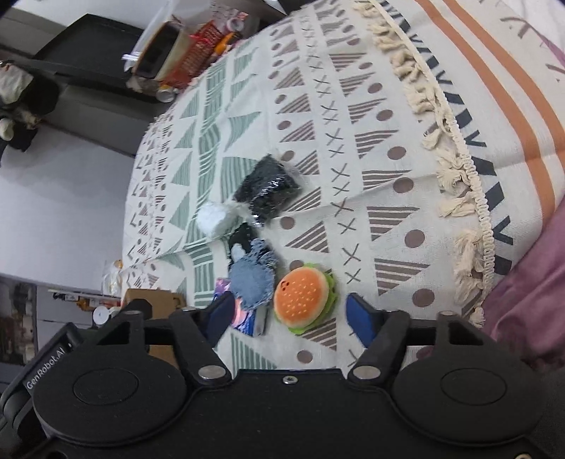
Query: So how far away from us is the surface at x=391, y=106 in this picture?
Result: The depth is 9 inches.
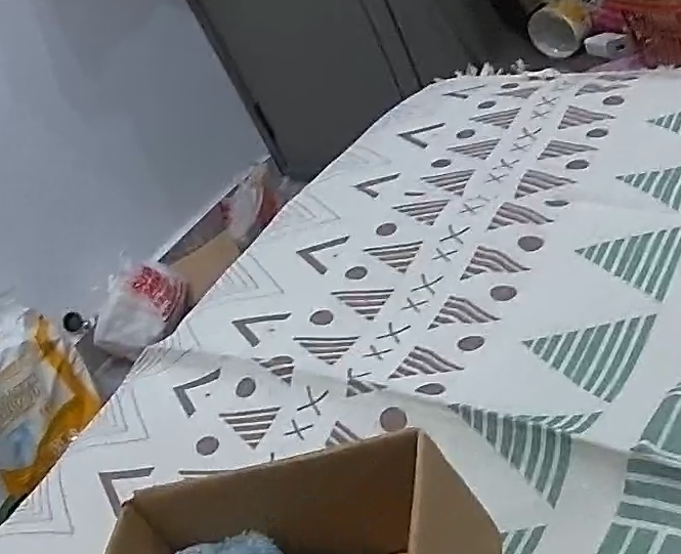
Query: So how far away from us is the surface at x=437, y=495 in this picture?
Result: The depth is 10 inches.
